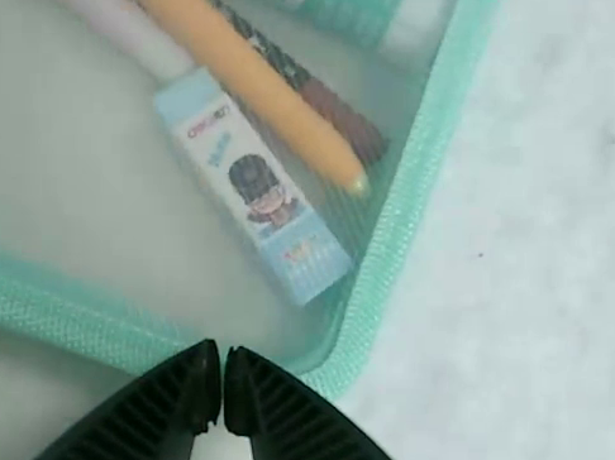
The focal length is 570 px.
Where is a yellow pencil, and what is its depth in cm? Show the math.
Location: (186, 17)
Endpoints: (243, 99), (272, 69)
Apparent size = √((272 − 243)² + (99 − 69)²) = 42 px
Physical size ≈ 1.1 cm
Depth = focal length × physical size / apparent size = 570 × 1.1 / 42 = 14.9 cm
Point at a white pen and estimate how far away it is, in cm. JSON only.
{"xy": [113, 14], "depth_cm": 15.5}
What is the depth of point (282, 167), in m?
0.145
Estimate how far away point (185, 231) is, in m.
0.153
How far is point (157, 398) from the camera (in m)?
0.114
